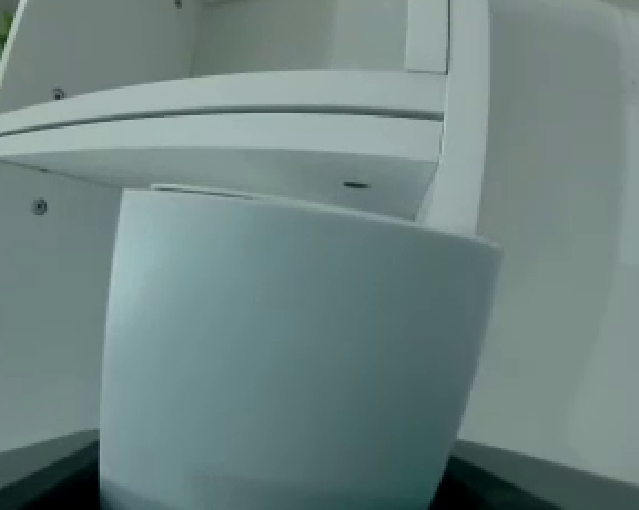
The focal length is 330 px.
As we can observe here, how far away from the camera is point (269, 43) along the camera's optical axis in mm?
378

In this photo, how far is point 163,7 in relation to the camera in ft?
1.066

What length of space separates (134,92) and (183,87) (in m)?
0.031

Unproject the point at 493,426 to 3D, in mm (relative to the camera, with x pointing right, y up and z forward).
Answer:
(186, -174, 315)

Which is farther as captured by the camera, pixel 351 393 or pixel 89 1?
pixel 89 1

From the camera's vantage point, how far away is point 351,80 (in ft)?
0.389

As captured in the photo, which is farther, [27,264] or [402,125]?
[27,264]

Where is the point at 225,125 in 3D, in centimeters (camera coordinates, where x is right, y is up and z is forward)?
(-3.8, 5.4, 13.0)

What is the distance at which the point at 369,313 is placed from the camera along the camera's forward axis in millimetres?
57

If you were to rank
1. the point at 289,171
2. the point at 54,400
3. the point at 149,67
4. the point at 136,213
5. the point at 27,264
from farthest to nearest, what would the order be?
the point at 149,67 > the point at 54,400 > the point at 27,264 > the point at 289,171 > the point at 136,213

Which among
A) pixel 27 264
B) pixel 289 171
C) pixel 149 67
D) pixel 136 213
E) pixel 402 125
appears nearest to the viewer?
pixel 136 213

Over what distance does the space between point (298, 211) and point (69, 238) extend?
0.318 m

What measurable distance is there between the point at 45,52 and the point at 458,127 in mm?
320

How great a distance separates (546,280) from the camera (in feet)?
1.016

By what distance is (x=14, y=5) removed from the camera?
0.315 m

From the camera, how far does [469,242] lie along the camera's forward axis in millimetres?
59

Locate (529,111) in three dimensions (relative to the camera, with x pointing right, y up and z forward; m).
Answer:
(0.219, 0.146, 0.316)

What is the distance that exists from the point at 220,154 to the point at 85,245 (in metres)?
0.243

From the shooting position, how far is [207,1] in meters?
0.383

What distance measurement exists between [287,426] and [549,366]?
0.354m

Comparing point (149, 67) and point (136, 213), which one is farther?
point (149, 67)

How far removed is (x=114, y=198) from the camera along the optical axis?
316 millimetres

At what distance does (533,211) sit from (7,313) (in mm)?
500
